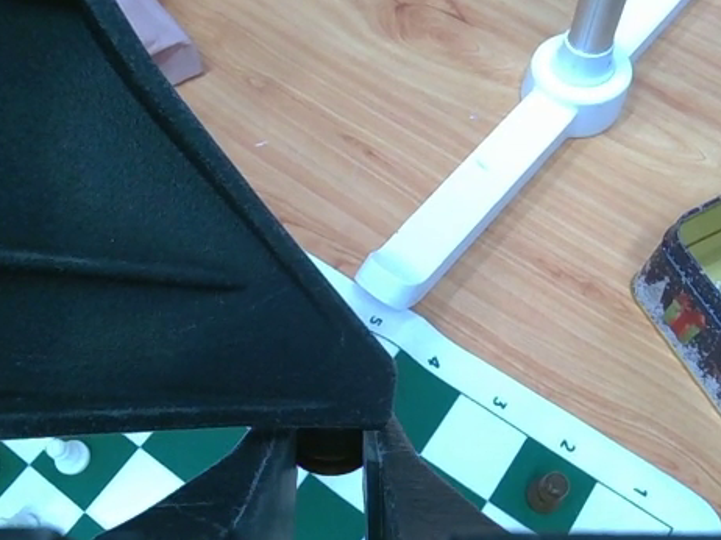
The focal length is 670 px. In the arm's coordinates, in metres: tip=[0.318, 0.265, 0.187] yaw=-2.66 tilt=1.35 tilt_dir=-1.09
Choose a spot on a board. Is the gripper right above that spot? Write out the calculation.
Board: pixel (490, 434)
Where the gripper would land: (332, 421)
Offset right in the image ≈ 0.068 m
Offset up in the image ≈ 0.053 m
Image right, in the arm's axes = (cos(yaw), sin(yaw)) = (cos(-2.66), sin(-2.66)) = (-0.886, -0.463)
Image up, in the arm's axes = (-sin(yaw), cos(yaw)) = (0.463, -0.886)
Move = offset right × image right + offset up × image up = 0.068 × (-0.886, -0.463) + 0.053 × (0.463, -0.886) = (-0.036, -0.078) m
Goal = tip + move = (0.318, 0.265) + (-0.036, -0.078) = (0.282, 0.187) m
Length of the move = √((-0.036)² + (-0.078)²) = 0.086 m
Lined up (within 0.02 m)? 0.086 ≥ 0.02, so no
